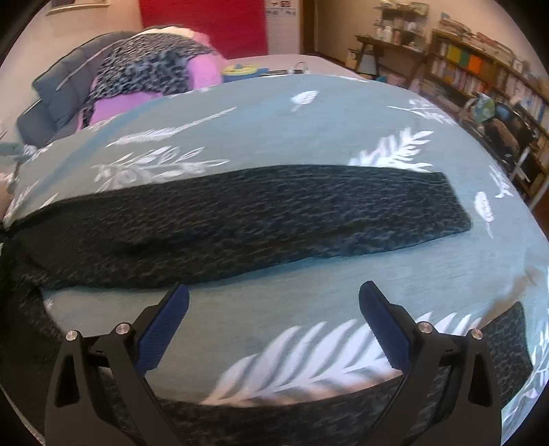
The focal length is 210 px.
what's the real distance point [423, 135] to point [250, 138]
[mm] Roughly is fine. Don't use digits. Three hundred thirty millimetres
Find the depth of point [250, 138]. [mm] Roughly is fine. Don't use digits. Three hundred one millimetres
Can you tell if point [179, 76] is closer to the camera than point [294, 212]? Nope
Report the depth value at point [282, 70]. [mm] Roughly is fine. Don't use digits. One thousand two hundred forty-six millimetres
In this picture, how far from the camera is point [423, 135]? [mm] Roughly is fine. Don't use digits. Three hundred five millimetres
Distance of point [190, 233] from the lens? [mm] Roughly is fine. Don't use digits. One hundred eighty-eight millimetres
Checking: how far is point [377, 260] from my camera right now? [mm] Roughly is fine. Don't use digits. One hundred seventy-two millimetres
